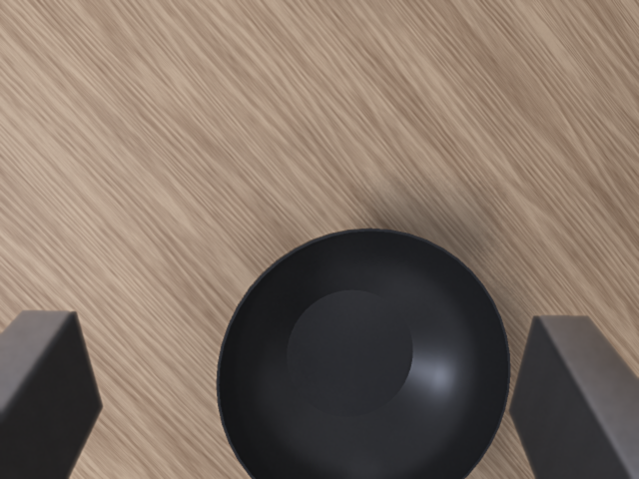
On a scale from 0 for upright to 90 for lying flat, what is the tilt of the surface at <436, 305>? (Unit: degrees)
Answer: 54 degrees
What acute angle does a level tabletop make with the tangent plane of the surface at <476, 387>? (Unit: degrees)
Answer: 57 degrees
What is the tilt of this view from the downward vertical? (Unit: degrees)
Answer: 9 degrees
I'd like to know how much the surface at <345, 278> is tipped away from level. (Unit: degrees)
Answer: 29 degrees
